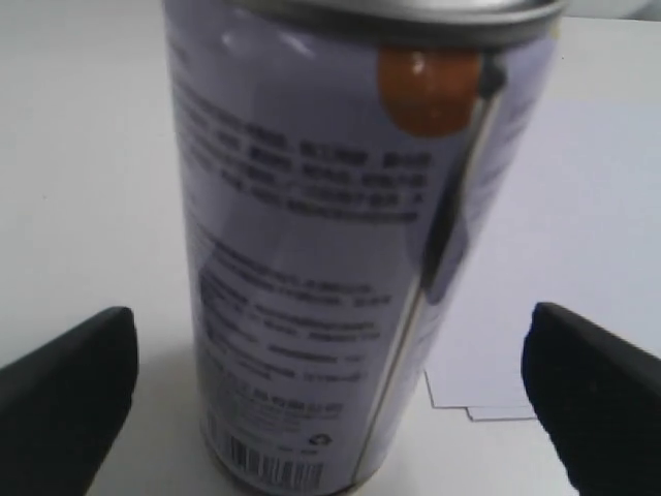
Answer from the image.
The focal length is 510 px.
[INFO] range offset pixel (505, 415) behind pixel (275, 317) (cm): 8.2
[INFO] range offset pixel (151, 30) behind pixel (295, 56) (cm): 28.8
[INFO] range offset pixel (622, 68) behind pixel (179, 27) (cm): 33.3
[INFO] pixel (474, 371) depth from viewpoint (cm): 18.0
